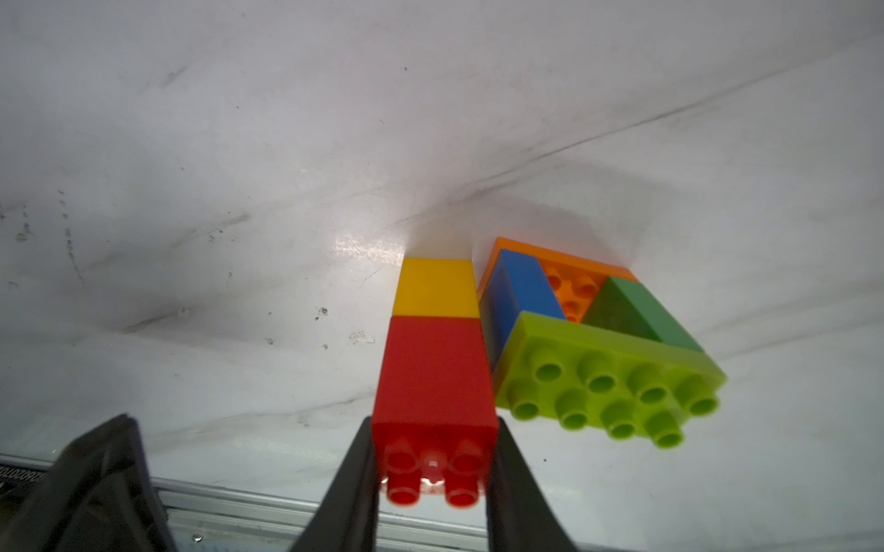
Set the gripper width for the red brick at (433, 382): how wide is it?
[A] 1.4cm [B] 3.0cm
B
Who's closer to the camera, the red brick at (433, 382) or the yellow brick at (435, 286)?
[A] the red brick [B] the yellow brick
A
For this image, determine the depth of the bench at (191, 143).
[A] 6.8cm [B] 12.2cm
B
